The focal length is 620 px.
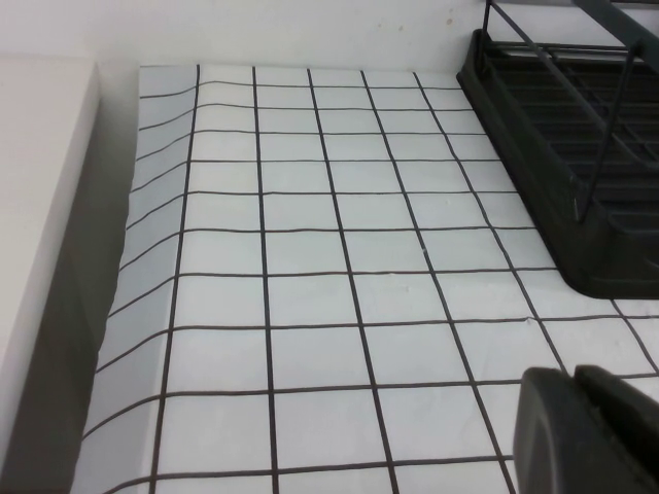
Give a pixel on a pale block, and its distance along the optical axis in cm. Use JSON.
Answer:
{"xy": [42, 206], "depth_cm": 41.2}

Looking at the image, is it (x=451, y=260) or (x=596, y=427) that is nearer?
(x=596, y=427)

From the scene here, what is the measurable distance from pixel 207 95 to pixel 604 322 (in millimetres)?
364

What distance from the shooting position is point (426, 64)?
61.1 centimetres

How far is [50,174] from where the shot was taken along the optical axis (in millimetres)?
440

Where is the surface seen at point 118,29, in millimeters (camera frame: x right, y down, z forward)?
(-188, -198, 559)

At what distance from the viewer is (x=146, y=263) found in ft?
1.217

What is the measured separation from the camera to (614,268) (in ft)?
1.200

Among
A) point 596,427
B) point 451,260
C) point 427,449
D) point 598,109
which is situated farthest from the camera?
point 598,109

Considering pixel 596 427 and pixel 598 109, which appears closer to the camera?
pixel 596 427

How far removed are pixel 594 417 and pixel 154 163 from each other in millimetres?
412

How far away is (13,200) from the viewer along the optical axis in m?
0.412

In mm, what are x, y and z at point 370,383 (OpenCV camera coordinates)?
(19, 65, 314)

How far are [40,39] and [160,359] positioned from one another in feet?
1.257

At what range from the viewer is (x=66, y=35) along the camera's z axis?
1.829 feet

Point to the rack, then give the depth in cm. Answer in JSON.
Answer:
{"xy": [557, 134], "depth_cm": 49.6}

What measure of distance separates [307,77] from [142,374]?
14.25 inches

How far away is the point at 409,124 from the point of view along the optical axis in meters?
0.530

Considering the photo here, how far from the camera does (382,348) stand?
331 mm
